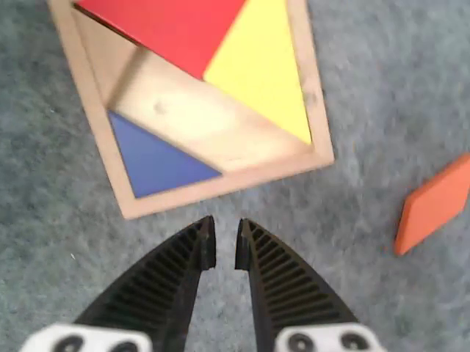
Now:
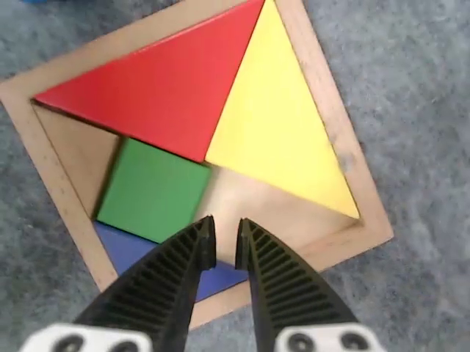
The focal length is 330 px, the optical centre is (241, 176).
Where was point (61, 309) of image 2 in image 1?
[68, 182]
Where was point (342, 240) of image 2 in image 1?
[296, 160]
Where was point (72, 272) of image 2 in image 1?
[81, 154]
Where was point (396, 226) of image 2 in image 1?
[337, 158]
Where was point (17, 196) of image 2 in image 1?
[44, 85]
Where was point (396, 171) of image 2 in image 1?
[345, 117]
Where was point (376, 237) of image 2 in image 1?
[320, 162]
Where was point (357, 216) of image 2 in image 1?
[309, 142]
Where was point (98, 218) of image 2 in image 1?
[112, 108]
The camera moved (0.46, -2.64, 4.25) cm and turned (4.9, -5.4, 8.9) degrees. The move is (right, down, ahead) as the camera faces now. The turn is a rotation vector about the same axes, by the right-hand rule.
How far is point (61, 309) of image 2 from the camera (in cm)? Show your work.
Match in image 1: (68, 182)
Lens distortion: small
With the camera's turn undone = (68, 182) rotated by (-4.9, 5.4, -8.9) degrees = (110, 233)
Disparity in y = 233 − 309 = -76 px
Pixels from centre = 233 − 176 = 57 px
Depth = (focal length × move down − pixels from centre × move ahead) / disparity = (330 × (-2.64) − 57 × 4.25) / (-76) = (-871.2 − 242.25) / (-76) = -1113.45 / (-76) = 14.7 cm
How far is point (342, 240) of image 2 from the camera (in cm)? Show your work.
Match in image 1: (296, 160)
Lens distortion: small
With the camera's turn undone = (296, 160) rotated by (-4.9, 5.4, -8.9) degrees = (327, 177)
Disparity in y = 177 − 240 = -63 px
Pixels from centre = 177 − 176 = 1 px
Depth = (focal length × move down − pixels from centre × move ahead) / disparity = (330 × (-2.64) − 1 × 4.25) / (-63) = (-871.2 − 4.25) / (-63) = -875.45 / (-63) = 13.9 cm
